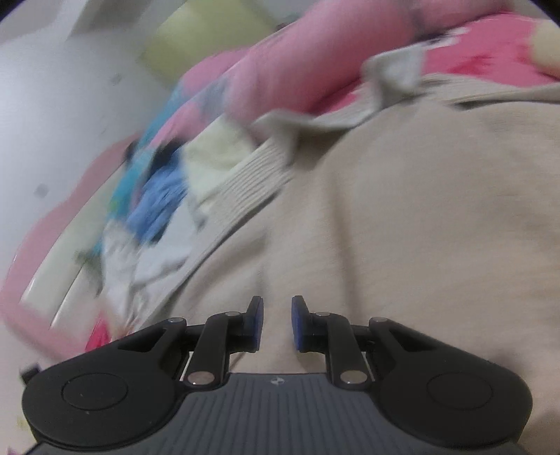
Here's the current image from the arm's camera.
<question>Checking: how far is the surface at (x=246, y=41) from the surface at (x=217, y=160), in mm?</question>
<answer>About 1652 mm, straight-line.</answer>
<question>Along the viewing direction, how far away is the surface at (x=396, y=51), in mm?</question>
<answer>Depth: 288 mm.</answer>
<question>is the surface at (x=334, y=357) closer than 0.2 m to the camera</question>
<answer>Yes.</answer>
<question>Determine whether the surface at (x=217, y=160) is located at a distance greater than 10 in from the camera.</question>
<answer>Yes.</answer>
